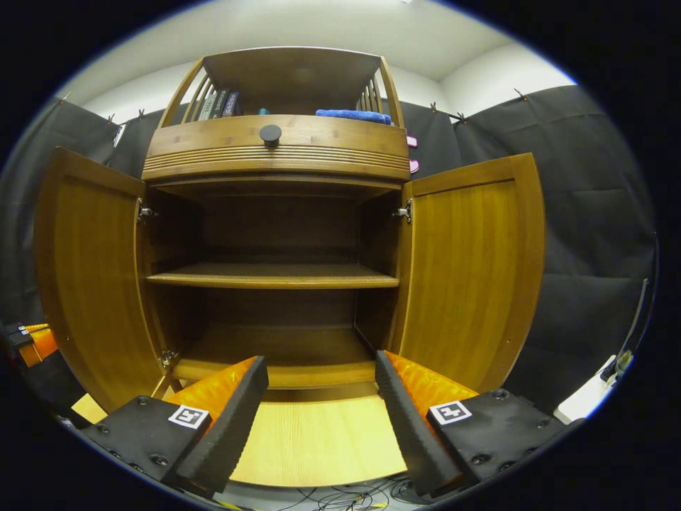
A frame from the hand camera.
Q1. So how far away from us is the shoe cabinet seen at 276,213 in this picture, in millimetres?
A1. approx. 770 mm

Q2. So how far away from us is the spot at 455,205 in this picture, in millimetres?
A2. approx. 339 mm

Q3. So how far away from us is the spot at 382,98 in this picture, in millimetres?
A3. approx. 1019 mm

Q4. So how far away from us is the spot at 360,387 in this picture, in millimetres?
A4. approx. 604 mm

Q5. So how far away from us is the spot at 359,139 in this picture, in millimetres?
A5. approx. 429 mm

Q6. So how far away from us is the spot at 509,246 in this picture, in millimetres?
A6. approx. 240 mm

